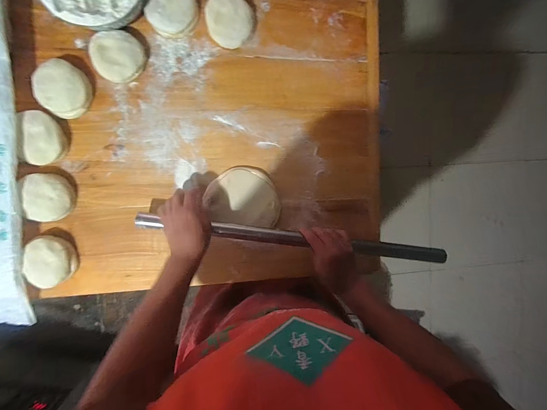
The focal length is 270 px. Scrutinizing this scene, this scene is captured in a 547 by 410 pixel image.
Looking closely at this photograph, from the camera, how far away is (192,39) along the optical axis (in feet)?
1.82

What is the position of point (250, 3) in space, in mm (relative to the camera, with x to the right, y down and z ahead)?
(-48, -424, 560)

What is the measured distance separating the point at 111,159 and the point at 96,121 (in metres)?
0.08

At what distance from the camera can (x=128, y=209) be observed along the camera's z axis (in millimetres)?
573

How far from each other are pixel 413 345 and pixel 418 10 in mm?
2037

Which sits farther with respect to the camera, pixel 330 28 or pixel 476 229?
pixel 476 229

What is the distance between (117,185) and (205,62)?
32.2 cm

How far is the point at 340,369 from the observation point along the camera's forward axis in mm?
253

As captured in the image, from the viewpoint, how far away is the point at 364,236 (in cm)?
61.3

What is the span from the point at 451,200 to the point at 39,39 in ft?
7.36

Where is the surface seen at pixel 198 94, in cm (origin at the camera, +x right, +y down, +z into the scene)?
(-15.9, -23.6, 56.6)

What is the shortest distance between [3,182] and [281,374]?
1.971 ft

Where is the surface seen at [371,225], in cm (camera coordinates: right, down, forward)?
(22.9, 4.7, 62.2)

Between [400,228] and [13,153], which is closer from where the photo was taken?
[13,153]

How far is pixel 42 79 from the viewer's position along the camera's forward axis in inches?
20.08

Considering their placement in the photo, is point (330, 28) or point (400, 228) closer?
point (330, 28)

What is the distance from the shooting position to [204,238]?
19.30 inches

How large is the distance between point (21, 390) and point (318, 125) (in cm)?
150.5

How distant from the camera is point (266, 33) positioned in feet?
1.85

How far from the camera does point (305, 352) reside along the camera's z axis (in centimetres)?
27.0

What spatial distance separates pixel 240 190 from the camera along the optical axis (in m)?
0.57
